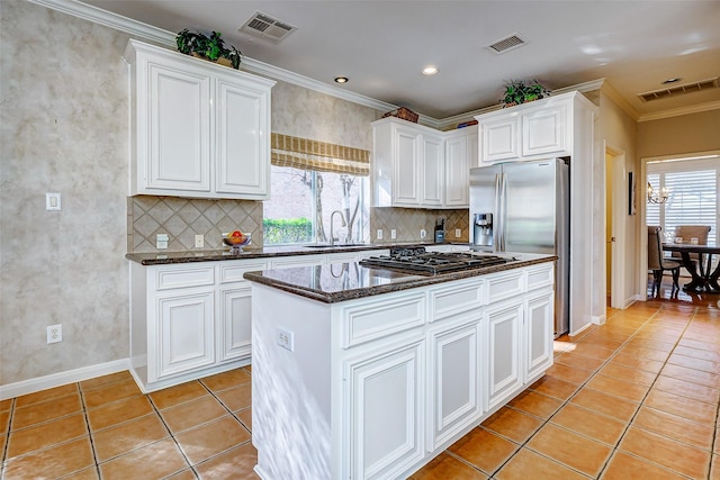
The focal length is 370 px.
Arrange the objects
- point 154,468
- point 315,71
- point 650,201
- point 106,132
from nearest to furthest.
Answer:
point 154,468 < point 106,132 < point 315,71 < point 650,201

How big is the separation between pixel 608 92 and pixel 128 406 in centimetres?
544

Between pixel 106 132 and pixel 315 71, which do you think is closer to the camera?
pixel 106 132

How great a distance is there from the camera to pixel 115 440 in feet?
6.41

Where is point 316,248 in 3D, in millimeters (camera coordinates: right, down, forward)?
(-415, 86, 3562)

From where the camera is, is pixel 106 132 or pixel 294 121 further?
pixel 294 121

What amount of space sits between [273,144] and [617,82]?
150 inches

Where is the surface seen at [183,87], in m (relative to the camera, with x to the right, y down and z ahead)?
(-1.32, -1.15, 2.79)

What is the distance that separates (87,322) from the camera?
2.71 meters

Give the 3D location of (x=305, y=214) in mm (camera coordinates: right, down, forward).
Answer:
(-609, -289, 4152)

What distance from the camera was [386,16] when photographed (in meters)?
2.81

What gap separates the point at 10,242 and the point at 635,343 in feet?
16.6

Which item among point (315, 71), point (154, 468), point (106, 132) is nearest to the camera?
point (154, 468)

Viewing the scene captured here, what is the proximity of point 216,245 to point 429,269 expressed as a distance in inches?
88.8

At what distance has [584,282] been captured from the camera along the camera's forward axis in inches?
157

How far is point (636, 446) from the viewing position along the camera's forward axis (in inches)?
74.6

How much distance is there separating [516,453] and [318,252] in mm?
2145

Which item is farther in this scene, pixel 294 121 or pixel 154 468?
pixel 294 121

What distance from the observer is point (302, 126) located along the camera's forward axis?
3.96m

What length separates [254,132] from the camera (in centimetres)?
318

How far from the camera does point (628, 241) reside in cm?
512

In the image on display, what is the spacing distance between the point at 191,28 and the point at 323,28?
3.43 ft

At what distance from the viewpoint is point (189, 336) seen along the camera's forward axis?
266 cm
